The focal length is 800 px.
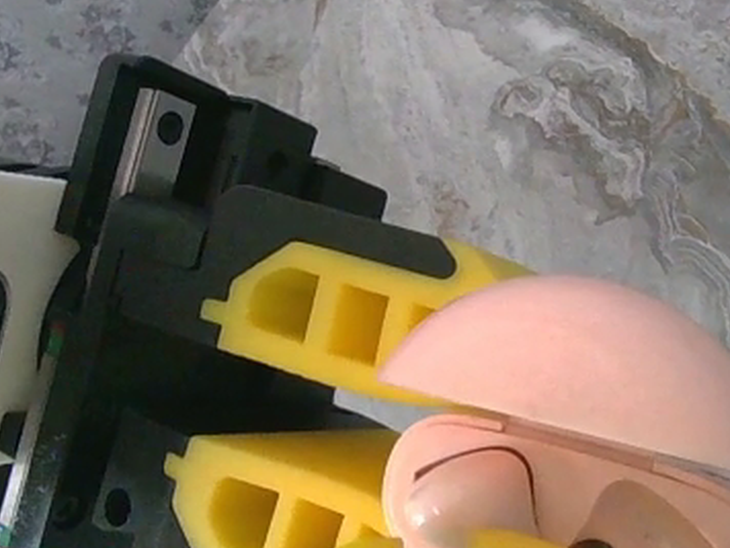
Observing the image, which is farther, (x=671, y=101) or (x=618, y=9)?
(x=618, y=9)

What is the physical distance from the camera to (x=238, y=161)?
0.527 feet

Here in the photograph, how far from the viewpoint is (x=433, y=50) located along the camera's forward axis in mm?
441

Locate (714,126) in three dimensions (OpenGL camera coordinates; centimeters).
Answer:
(14.3, 6.0, -31.6)

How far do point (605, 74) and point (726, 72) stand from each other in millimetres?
56

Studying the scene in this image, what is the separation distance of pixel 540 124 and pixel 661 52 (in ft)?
0.21

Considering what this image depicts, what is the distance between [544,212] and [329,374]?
0.26 meters

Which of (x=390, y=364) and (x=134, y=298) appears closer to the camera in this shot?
(x=390, y=364)

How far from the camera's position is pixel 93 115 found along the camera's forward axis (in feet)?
0.51

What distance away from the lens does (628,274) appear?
1.049 feet

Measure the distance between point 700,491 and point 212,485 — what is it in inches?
2.80

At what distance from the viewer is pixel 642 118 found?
0.34 meters

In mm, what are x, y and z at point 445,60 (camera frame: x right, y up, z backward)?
(44, 116, -431)

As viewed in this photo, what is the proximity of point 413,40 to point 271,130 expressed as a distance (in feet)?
1.02

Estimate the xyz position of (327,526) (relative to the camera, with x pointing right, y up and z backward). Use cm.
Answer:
(-0.5, -3.8, -12.1)

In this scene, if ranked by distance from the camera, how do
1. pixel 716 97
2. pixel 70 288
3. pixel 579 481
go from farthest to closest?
pixel 716 97
pixel 70 288
pixel 579 481

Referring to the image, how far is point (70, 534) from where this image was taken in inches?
5.65

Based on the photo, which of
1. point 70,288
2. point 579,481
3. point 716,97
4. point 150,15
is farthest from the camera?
point 150,15

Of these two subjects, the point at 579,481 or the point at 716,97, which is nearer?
the point at 579,481

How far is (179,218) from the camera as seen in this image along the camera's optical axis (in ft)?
0.45

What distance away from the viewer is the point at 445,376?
0.323ft

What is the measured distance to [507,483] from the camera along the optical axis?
94mm

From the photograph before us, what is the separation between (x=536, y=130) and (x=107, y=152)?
10.29 inches
